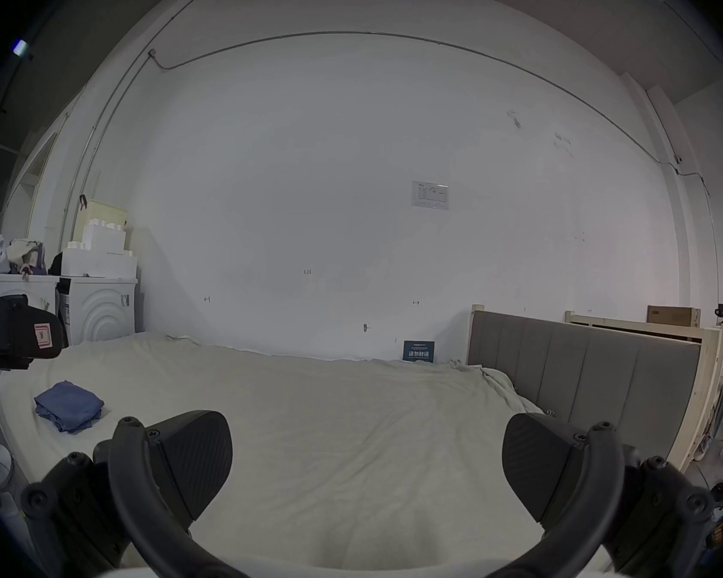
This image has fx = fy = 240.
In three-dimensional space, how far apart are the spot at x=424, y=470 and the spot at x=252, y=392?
58.1 cm
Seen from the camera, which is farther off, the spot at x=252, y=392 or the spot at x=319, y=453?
the spot at x=252, y=392
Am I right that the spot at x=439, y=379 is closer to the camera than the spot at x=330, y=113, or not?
yes
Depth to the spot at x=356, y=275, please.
132.3 cm
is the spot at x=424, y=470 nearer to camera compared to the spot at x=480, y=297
yes
